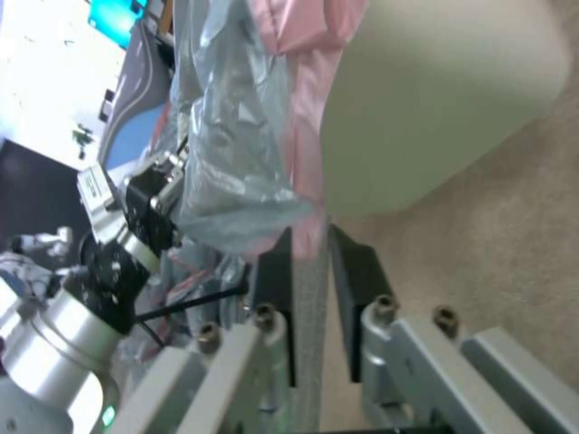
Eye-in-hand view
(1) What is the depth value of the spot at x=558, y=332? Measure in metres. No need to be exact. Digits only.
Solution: 0.32
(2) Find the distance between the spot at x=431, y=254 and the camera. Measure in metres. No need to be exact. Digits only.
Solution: 0.47
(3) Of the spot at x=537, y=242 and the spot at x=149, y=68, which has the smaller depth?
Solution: spot at x=537, y=242
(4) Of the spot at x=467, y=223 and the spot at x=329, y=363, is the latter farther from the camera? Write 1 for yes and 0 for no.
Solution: 1
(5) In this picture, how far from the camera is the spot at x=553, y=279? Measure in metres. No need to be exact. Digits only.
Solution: 0.34
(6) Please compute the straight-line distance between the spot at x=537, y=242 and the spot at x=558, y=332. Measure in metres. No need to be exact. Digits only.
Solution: 0.08
